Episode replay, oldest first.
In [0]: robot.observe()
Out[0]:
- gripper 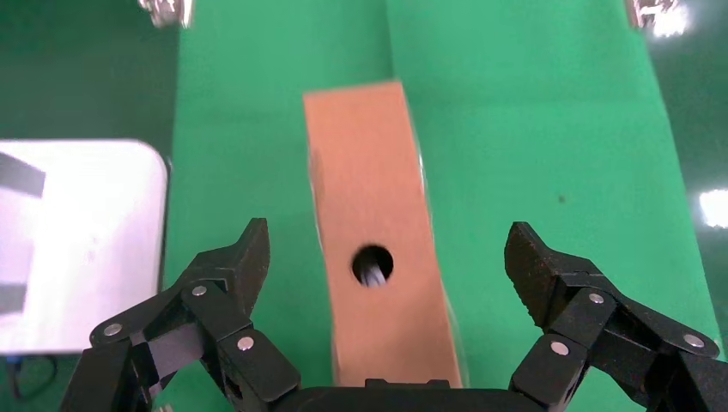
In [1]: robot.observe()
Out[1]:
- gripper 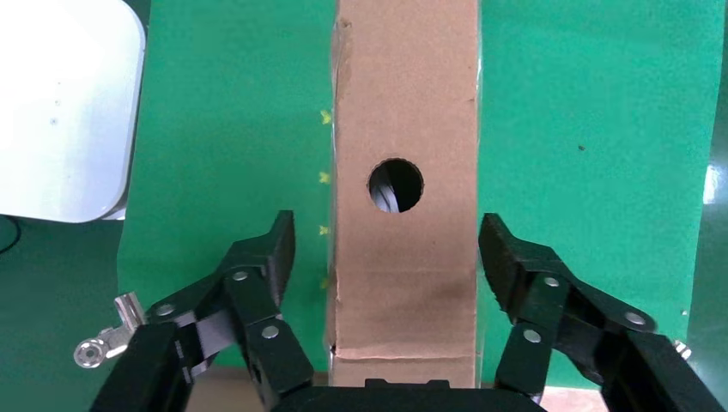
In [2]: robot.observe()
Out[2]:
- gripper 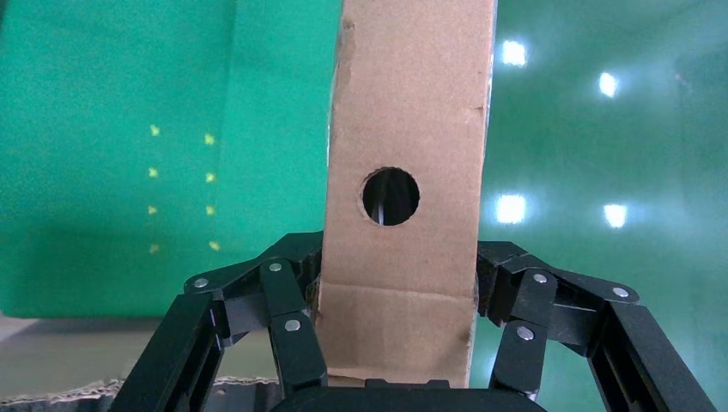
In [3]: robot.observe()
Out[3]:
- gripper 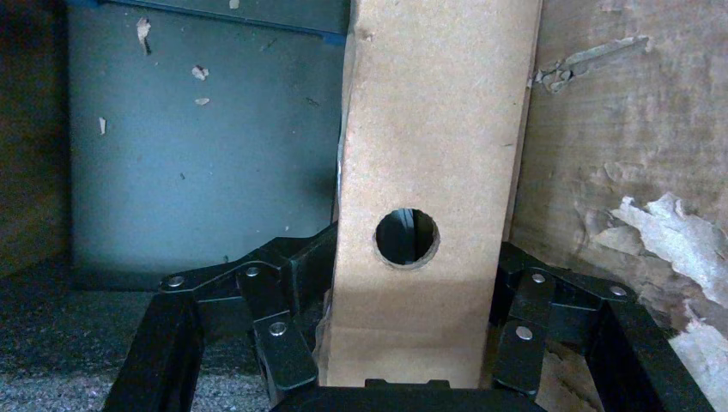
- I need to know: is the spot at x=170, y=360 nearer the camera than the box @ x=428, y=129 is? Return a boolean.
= true
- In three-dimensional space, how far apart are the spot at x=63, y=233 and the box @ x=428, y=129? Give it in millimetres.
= 258
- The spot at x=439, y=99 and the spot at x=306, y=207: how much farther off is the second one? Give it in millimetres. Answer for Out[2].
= 472
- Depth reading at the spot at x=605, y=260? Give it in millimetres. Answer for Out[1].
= 400
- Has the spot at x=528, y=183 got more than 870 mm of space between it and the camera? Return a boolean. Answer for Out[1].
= false
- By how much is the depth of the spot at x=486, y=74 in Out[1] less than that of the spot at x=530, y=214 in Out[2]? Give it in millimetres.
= 286
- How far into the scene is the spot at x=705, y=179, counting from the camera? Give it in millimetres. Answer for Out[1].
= 405
